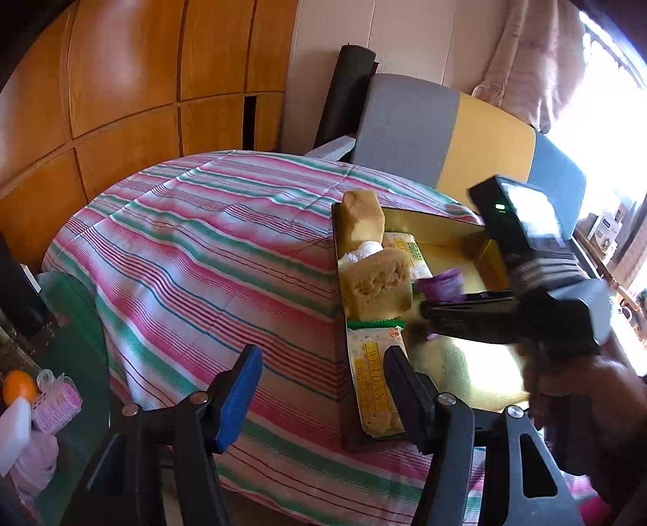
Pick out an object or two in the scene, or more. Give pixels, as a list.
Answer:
- pink curtain (538, 61)
- orange (18, 387)
- wooden panelled wall (121, 81)

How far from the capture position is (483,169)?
2.561 feet

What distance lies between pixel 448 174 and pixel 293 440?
1040 millimetres

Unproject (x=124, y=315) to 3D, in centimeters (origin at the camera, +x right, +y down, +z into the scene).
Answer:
(-20.2, 3.4, 19.4)

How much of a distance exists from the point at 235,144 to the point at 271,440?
3.707 feet

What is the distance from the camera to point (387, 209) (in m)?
0.321

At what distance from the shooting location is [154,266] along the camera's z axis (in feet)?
0.827

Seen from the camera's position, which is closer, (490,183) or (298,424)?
(490,183)

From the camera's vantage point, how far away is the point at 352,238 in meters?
0.276

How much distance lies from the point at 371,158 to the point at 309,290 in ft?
2.914

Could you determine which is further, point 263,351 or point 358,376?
point 263,351

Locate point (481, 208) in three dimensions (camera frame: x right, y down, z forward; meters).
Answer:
(0.103, -0.048, 0.131)

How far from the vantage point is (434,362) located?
0.711 ft

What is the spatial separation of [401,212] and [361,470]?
0.307 m

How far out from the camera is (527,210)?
4.16 inches

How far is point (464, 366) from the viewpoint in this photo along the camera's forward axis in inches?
8.45

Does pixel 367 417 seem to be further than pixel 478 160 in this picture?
No

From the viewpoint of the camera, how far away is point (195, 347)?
19.8cm
